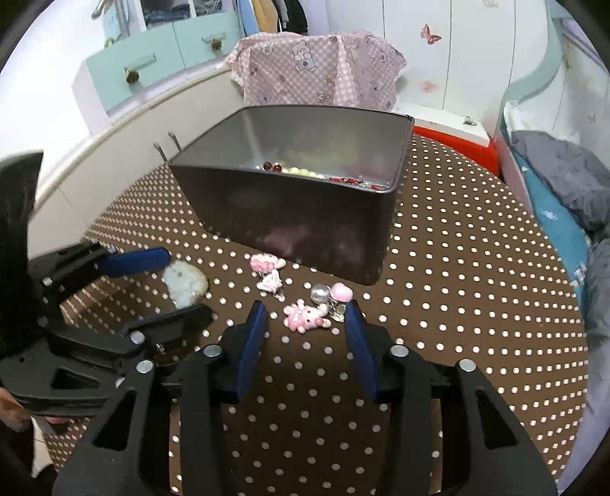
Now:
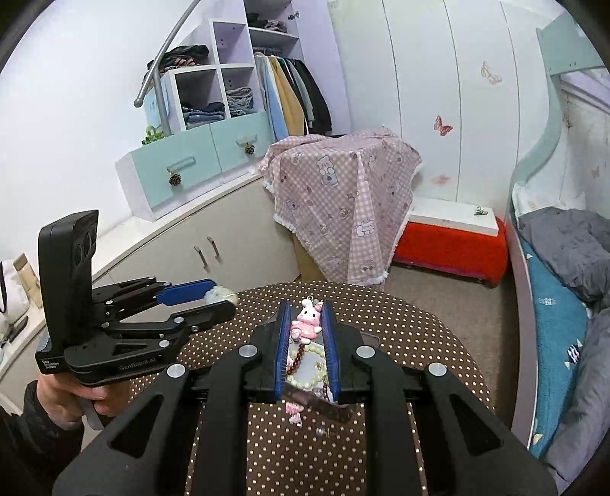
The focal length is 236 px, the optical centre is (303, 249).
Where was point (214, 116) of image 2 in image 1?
[178, 16]
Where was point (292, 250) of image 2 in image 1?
hidden
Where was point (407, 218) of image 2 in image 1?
hidden
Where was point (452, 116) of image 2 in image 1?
[441, 26]
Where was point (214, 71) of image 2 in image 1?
out of view
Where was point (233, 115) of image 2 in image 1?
[199, 14]
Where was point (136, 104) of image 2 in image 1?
[93, 16]
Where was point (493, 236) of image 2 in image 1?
[484, 146]
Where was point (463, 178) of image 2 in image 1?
[450, 87]
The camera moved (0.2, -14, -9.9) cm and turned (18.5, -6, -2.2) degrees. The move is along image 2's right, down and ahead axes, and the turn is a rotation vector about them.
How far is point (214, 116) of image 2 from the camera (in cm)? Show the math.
Match in image 1: (178, 16)
Lens distortion: too large to triangulate
Depth by eye ≈ 87.8 cm
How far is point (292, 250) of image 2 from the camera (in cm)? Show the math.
Match in image 1: hidden, so can't triangulate
Depth by eye ≈ 134.4 cm
